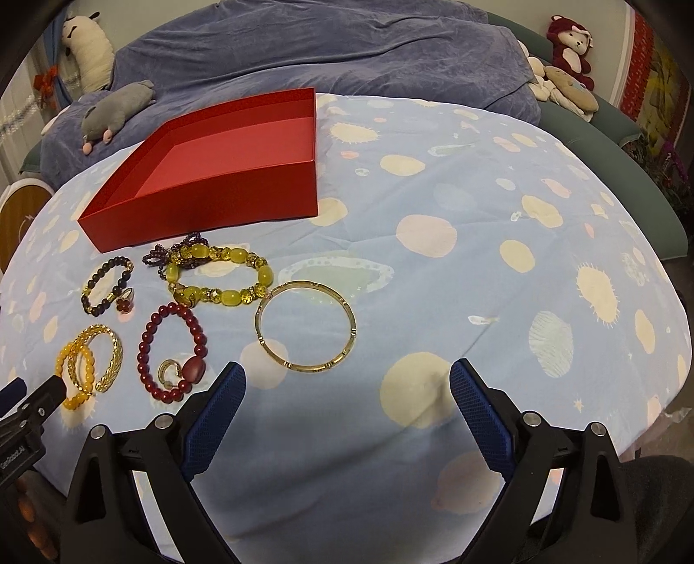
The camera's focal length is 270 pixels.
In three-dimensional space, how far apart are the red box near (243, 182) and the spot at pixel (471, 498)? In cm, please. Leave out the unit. 23.5
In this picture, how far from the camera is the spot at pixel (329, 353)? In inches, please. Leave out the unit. 5.6
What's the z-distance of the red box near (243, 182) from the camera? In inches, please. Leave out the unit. 6.5
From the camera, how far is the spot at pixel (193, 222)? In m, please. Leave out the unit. 0.187
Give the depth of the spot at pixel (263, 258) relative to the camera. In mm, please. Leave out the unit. 174
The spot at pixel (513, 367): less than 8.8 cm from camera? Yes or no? No.
